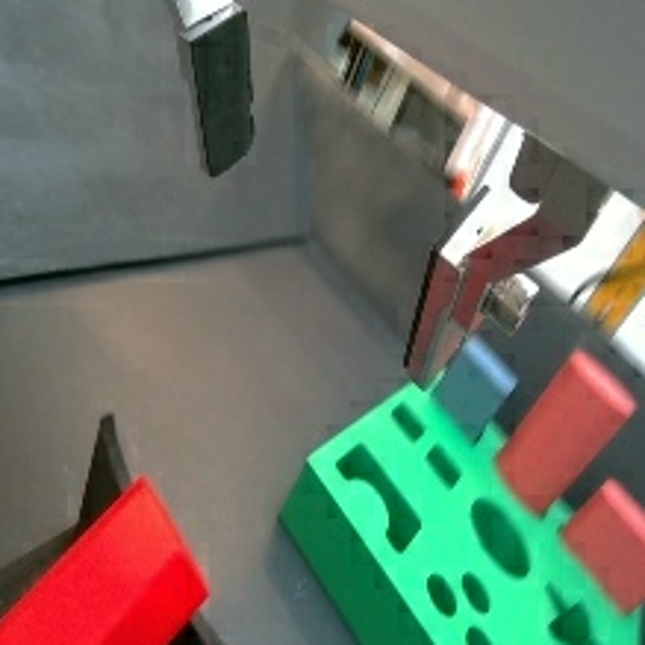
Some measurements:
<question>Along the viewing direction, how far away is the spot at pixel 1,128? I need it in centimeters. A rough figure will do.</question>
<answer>34 cm.</answer>
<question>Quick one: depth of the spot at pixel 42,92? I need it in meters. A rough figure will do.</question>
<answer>0.36 m.</answer>
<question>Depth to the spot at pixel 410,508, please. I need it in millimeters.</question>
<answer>333 mm.</answer>
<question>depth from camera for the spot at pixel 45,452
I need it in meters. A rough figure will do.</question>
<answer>0.27 m.</answer>
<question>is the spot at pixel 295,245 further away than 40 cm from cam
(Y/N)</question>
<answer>Y.</answer>
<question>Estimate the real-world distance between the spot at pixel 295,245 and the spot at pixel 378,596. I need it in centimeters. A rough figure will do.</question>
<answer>39 cm.</answer>
